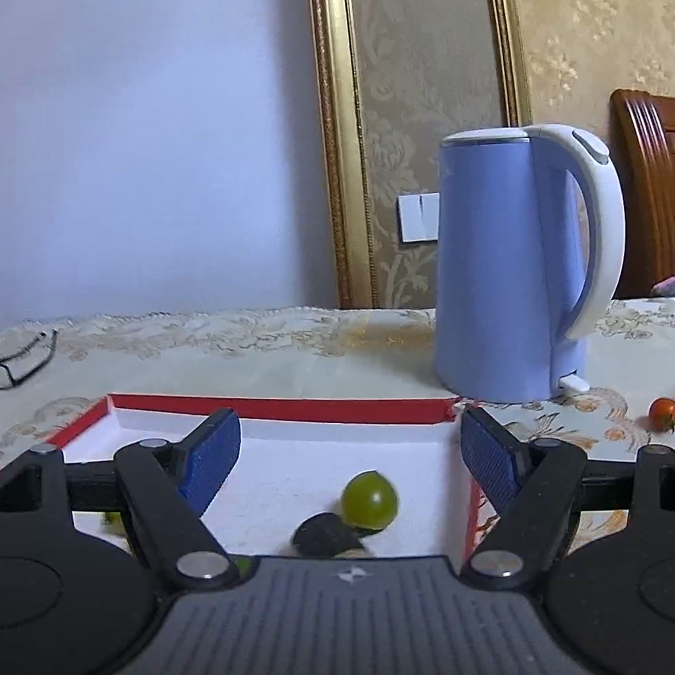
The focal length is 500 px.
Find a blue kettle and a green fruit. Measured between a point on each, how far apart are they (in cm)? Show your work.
Blue kettle: pixel (518, 305), depth ≈ 39.2 cm
Green fruit: pixel (369, 499), depth ≈ 26.5 cm
Offset across the image ≈ 16.4 cm
Depth offset = 39.2 − 26.5 = 12.7 cm
Distance = √(offset across the image² + depth offset²) = √(16.4² + 12.7²) = 20.7 cm
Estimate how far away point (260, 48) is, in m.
0.94
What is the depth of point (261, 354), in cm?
57.5
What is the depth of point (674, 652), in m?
0.04
